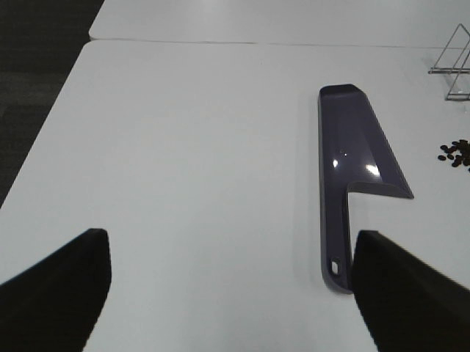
The beans at pixel (463, 149) left of the gripper? Answer: No.
tcp to the beans at pixel (463, 149) along the approach axis, how far Answer: About 12.9 inches.
